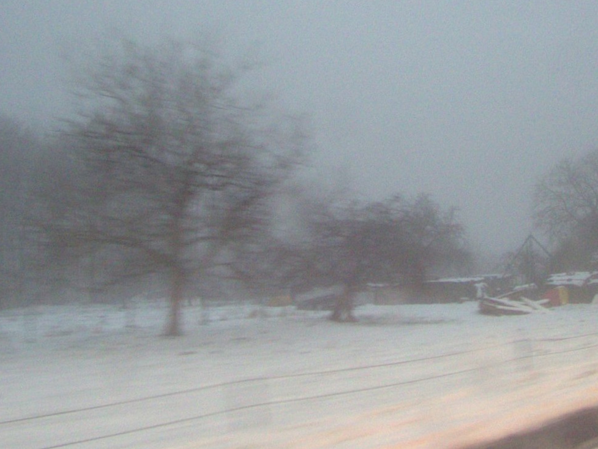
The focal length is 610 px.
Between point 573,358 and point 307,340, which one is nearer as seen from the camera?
point 573,358

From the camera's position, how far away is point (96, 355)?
13264mm

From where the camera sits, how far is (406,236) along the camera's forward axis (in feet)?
79.8

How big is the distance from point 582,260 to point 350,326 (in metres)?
36.1

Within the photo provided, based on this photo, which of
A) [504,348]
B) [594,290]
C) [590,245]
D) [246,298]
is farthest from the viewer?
[590,245]

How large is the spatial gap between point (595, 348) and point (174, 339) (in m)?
11.6

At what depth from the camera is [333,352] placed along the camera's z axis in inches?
456

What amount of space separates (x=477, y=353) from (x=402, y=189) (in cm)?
1574

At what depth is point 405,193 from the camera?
24929 millimetres

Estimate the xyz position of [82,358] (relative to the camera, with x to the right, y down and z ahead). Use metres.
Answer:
(-4.67, 2.80, 13.23)

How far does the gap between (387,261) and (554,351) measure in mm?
14258

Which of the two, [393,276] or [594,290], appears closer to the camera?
[393,276]

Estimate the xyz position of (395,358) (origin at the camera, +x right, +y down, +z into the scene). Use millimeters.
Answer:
(1569, 2088, 9706)

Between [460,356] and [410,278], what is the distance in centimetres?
1323

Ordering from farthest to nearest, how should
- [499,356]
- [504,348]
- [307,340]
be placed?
[307,340], [504,348], [499,356]

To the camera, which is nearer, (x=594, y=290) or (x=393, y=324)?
(x=393, y=324)

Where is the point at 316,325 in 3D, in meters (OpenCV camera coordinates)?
(0.66, 3.40, 21.13)

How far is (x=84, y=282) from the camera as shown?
1580 centimetres

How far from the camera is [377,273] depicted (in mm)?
27336

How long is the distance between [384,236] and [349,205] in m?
2.42

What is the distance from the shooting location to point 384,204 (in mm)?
24884

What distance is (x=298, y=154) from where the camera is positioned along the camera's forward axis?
1792cm

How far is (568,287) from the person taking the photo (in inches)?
1352
